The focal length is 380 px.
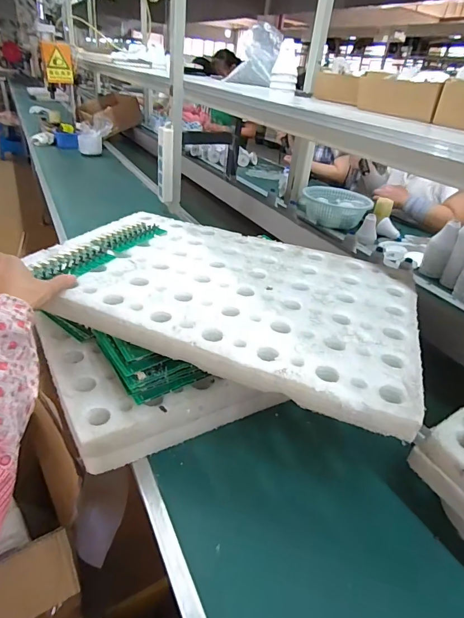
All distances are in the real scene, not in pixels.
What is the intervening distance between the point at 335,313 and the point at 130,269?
0.307 meters

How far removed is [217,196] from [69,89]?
1732 millimetres

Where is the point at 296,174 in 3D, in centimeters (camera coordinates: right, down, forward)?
(25.1, -52.2, 147.8)

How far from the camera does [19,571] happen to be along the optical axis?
66.6 centimetres

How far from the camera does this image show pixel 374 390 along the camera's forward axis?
410mm

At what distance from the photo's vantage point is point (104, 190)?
1495 millimetres

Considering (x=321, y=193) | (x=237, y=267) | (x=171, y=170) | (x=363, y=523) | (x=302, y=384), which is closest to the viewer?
(x=302, y=384)

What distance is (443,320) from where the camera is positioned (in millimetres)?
794

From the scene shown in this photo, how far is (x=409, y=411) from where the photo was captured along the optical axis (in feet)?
1.268

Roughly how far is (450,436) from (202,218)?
1.096 m

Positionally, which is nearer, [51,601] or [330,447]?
[330,447]

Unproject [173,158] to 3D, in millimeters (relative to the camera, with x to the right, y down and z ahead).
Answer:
(-190, -484, 1228)

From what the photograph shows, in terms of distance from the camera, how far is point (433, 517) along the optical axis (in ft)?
1.568

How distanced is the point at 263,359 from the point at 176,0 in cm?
112.0

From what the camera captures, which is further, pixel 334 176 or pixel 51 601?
pixel 334 176

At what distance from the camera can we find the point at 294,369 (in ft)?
1.382

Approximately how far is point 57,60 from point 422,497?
265.1cm

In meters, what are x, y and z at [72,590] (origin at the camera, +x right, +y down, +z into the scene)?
(-0.292, 0.518, 0.699)

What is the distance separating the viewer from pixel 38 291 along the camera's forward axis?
1.389 ft

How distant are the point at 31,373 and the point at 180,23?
1.137 metres

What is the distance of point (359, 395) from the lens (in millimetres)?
396

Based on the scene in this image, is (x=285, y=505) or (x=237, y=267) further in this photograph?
(x=237, y=267)

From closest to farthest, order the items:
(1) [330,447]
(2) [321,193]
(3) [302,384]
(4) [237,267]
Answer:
1. (3) [302,384]
2. (1) [330,447]
3. (4) [237,267]
4. (2) [321,193]
